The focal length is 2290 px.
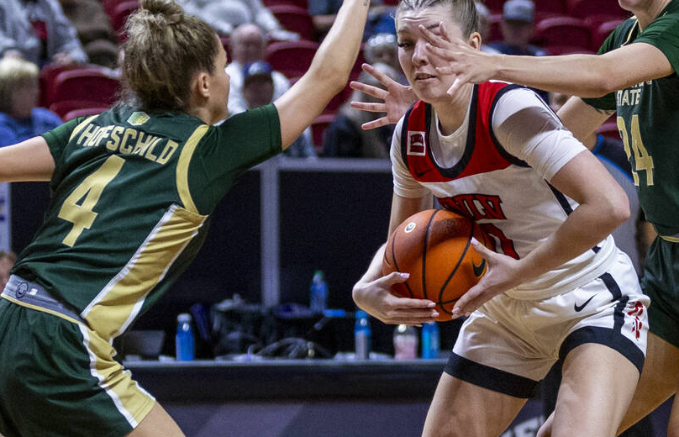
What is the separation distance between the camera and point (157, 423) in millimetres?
5735

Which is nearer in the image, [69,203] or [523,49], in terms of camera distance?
[69,203]

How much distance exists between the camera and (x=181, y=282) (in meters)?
12.7

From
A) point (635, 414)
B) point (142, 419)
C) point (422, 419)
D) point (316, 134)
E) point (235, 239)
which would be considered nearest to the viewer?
point (142, 419)

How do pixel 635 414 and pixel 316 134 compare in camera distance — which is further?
pixel 316 134

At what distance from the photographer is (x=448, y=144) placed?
252 inches

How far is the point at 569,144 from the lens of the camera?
5928mm

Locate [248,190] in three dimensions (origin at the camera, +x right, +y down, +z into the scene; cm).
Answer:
(-51, -16, 1279)

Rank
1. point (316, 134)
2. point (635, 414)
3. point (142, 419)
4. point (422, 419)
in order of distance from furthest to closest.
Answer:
1. point (316, 134)
2. point (422, 419)
3. point (635, 414)
4. point (142, 419)

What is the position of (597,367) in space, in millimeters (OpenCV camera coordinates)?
(698, 403, 6194)

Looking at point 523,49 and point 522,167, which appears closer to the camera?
point 522,167

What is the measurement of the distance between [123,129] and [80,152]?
13 centimetres

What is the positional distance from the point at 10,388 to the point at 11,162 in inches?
26.1

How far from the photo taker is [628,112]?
7.01 m

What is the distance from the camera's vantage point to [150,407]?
228 inches

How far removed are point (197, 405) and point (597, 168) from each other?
419cm

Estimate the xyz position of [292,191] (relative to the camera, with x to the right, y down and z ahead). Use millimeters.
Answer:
(-268, -154, 12920)

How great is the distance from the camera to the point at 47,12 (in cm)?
1634

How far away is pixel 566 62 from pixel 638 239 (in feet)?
17.0

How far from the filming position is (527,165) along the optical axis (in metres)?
6.26

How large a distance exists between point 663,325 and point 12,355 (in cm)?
221

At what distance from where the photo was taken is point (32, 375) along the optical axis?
559 cm

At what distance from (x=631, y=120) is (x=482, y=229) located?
0.65m
